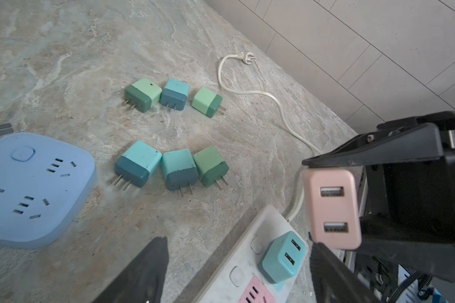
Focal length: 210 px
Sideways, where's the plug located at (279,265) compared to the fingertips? 4.5 cm right.
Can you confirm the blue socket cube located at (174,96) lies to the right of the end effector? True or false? false
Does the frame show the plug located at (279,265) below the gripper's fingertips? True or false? True.
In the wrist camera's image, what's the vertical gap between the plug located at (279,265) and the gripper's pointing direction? Approximately 13.7 cm down.
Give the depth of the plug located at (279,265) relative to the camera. 22.4 cm or so.
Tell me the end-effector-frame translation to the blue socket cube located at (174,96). You'd move 10.6 cm left, 3.2 cm down and 28.6 cm forward.
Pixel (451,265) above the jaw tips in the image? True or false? False.
